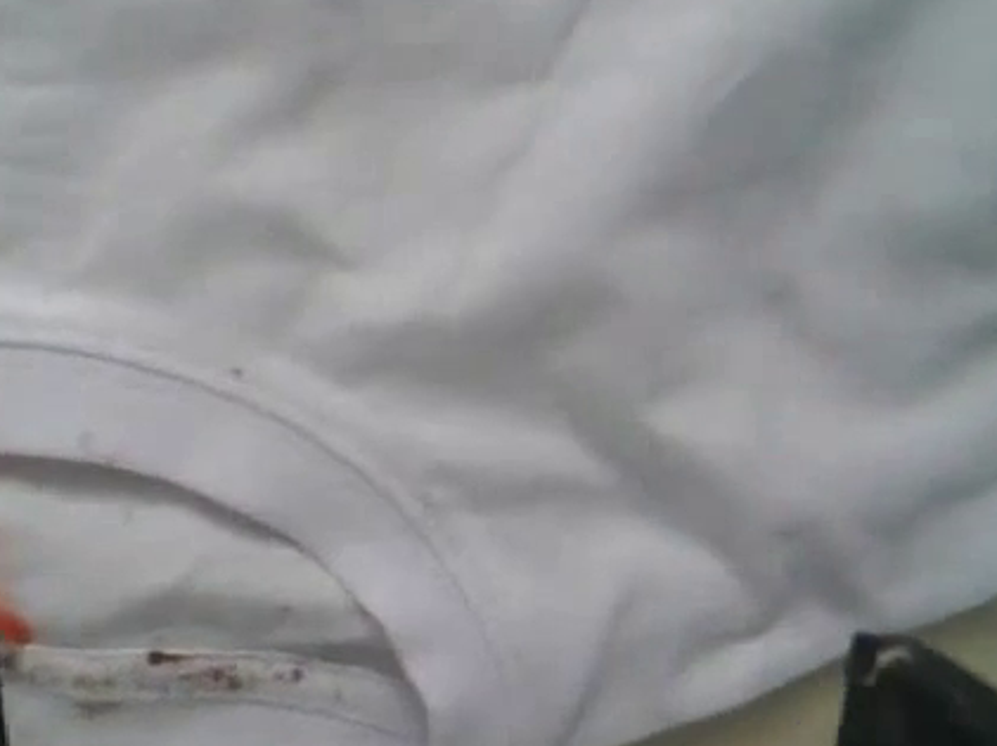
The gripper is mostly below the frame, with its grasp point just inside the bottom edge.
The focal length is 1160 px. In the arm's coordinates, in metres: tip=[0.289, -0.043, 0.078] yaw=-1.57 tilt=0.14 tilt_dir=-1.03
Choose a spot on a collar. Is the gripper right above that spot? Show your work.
Collar: at (259, 462)
Going straight down, the gripper lands at: (362, 431)
Offset right in the image ≈ -0.019 m
Offset up in the image ≈ -0.005 m
Image right, in the arm's axes = (cos(yaw), sin(yaw)) = (cos(-1.57), sin(-1.57)) = (0.001, -1.000)
Image up, in the arm's axes = (-sin(yaw), cos(yaw)) = (1.000, 0.001)
Move = offset right × image right + offset up × image up = -0.019 × (0.001, -1.000) + (-0.005) × (1.000, 0.001) = (-0.005, 0.019) m
Goal = tip + move = (0.289, -0.043) + (-0.005, 0.019) = (0.284, -0.024) m
Length of the move = √((-0.005)² + 0.019²) = 0.01965 m
Lined up (within 0.02 m)? 0.01965 < 0.02, so yes
